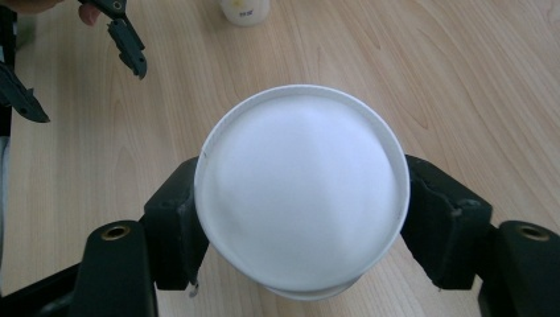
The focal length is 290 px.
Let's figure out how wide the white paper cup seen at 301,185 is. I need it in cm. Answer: Around 5.7 centimetres, I'd say.
